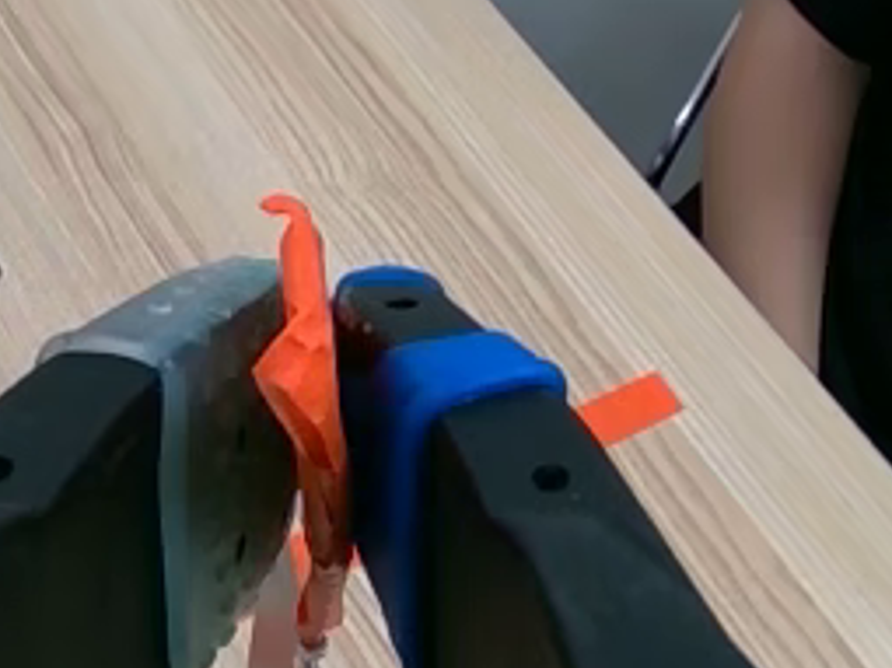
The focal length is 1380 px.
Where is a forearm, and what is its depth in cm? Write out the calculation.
Pixel: (785, 110)
Opposite edges: (706, 159), (840, 181)
Size in pixels = √((840 − 706)² + (181 − 159)²) = 136 px
Physical size ≈ 7.4 cm
Distance = focal length × physical size ÷ size in pixels = 1380 × 7.4 ÷ 136 = 75.1 cm
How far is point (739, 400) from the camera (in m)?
0.55
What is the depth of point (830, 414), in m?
0.56
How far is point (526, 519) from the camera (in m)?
0.08
